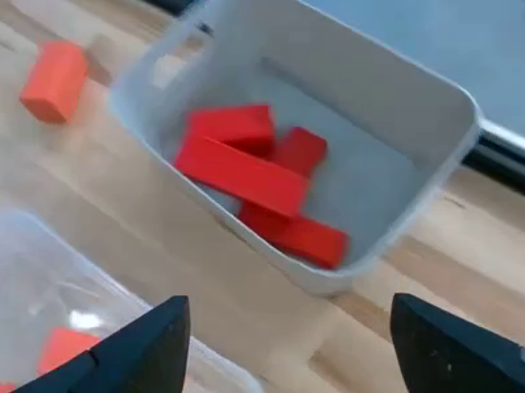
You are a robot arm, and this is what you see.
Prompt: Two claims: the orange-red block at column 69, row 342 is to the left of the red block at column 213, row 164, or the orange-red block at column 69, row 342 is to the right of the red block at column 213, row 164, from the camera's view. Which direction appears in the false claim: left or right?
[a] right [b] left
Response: a

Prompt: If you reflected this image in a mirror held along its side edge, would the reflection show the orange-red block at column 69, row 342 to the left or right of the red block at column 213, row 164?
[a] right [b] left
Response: a

